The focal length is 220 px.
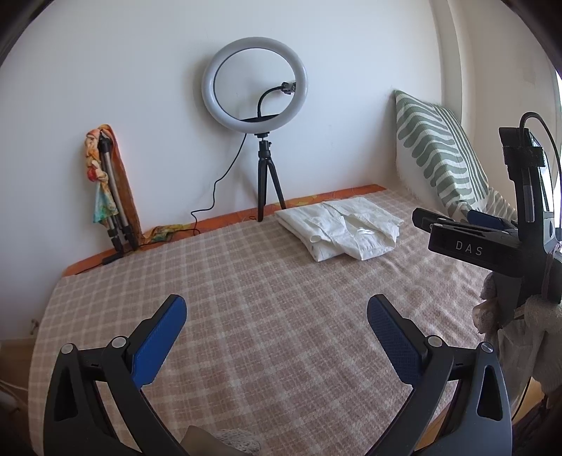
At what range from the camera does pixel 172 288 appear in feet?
1.209

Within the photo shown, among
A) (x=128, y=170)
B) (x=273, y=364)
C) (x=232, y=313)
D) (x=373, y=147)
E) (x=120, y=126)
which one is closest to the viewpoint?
(x=273, y=364)

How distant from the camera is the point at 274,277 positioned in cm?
38.4

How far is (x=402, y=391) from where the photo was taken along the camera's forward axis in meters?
0.181

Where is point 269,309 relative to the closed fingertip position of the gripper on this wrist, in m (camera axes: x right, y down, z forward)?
(-0.012, 0.087, 0.194)

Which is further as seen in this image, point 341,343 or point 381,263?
point 381,263

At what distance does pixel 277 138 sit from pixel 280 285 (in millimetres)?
421

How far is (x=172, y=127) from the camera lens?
446 millimetres

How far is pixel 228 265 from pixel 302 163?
40.7cm

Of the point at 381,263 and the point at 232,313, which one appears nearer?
the point at 232,313

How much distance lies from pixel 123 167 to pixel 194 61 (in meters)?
0.312

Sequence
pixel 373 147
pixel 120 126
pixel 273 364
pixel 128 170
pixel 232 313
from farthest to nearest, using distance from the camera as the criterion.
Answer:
pixel 373 147, pixel 128 170, pixel 120 126, pixel 232 313, pixel 273 364

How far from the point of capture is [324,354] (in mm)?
251

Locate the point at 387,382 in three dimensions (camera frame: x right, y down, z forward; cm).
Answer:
(14.0, 19.1, 19.8)

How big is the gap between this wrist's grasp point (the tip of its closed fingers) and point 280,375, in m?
0.176

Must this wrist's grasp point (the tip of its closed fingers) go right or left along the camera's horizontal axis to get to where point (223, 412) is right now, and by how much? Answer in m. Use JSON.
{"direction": "left", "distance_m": 0.063}

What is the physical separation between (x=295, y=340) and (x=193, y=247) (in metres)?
0.329

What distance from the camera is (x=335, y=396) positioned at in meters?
0.197

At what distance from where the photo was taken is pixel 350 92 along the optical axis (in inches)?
23.11

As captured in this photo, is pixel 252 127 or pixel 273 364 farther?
pixel 252 127

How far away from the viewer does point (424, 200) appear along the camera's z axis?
2.187ft

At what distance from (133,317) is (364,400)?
386mm

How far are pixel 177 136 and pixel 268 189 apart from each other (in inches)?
12.19

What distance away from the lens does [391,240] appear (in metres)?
0.419

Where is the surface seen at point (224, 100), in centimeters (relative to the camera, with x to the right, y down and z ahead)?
(-13.4, -33.6, 46.7)

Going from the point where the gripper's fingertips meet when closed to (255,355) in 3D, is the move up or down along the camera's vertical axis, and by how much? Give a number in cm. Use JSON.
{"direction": "down", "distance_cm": 13.0}

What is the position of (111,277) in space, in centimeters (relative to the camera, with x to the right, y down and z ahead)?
(-39.3, 10.8, 39.5)
